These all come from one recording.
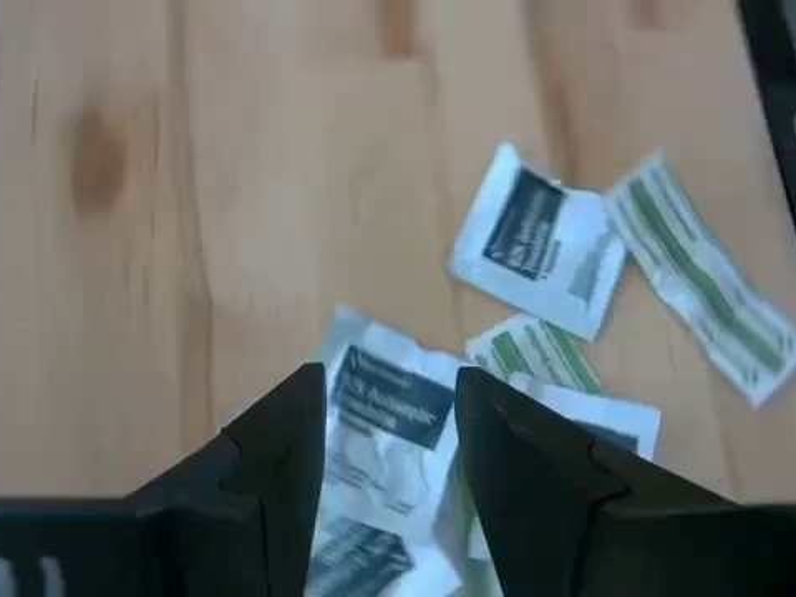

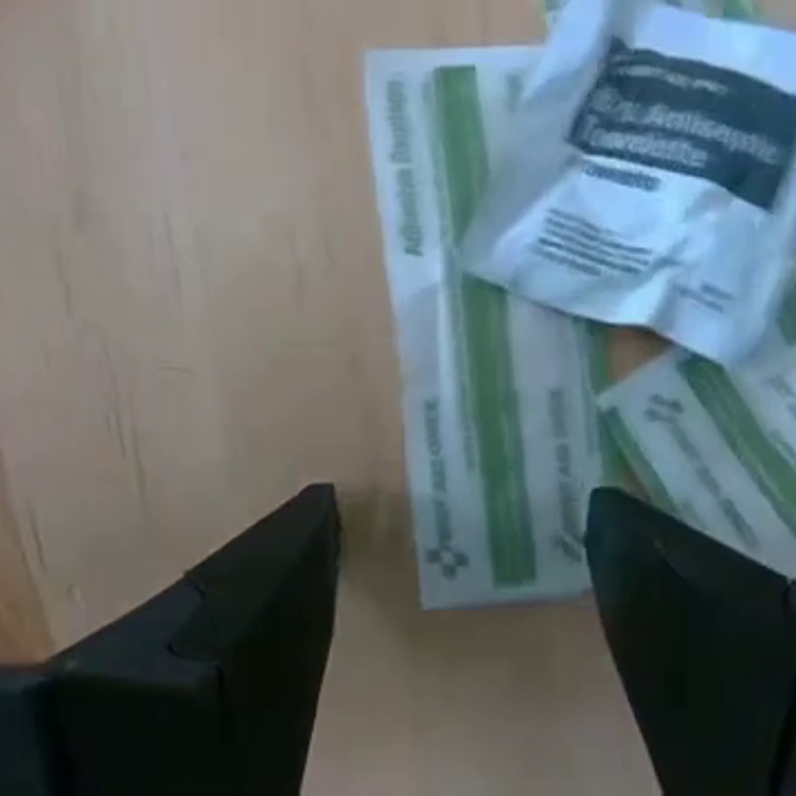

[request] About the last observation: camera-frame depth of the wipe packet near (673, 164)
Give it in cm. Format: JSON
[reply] {"value_cm": 11.9}
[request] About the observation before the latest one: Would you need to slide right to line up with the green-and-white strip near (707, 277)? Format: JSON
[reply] {"value": true}
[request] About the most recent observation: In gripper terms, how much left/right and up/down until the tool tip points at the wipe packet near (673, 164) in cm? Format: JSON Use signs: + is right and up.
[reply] {"right_cm": 3.4, "up_cm": 5.2}
